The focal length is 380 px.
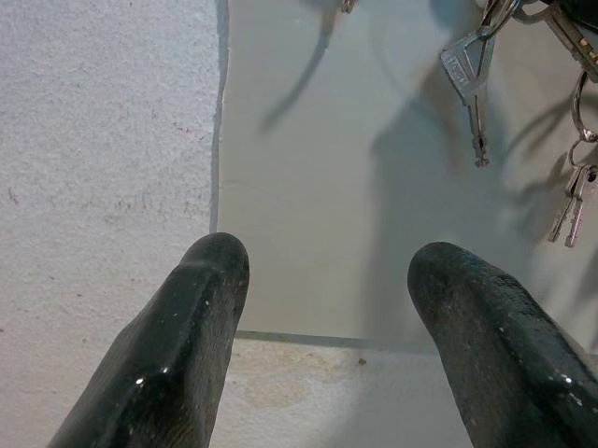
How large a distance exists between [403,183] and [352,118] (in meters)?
0.042

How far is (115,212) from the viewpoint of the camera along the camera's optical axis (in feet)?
0.664

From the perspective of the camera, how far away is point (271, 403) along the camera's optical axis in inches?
9.80

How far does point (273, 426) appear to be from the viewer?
256 millimetres

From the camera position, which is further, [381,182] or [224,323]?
[381,182]

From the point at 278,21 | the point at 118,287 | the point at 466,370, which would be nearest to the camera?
the point at 466,370

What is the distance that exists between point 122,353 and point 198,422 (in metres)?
0.018

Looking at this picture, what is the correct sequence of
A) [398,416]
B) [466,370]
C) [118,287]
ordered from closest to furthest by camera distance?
[466,370], [118,287], [398,416]

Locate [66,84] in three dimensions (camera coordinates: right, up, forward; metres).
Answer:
(-0.113, 0.066, 0.180)

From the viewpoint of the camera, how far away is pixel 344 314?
0.224m

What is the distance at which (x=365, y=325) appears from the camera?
22.8cm

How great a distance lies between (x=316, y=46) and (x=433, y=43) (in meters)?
0.053

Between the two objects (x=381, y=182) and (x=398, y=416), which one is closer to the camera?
(x=381, y=182)

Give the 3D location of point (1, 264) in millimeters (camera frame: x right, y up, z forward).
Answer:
(-168, -23, 211)

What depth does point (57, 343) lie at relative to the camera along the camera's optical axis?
23.0 cm

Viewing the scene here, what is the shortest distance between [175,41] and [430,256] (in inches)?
5.97

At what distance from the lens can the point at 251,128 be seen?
0.186 metres

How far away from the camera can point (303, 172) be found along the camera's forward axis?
0.631ft

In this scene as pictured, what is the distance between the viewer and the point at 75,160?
192 mm

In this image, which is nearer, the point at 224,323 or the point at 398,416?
the point at 224,323

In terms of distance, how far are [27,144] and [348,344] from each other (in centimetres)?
20.6

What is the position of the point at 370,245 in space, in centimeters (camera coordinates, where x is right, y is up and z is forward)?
(3.6, -1.2, 20.6)

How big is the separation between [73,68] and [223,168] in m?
0.083
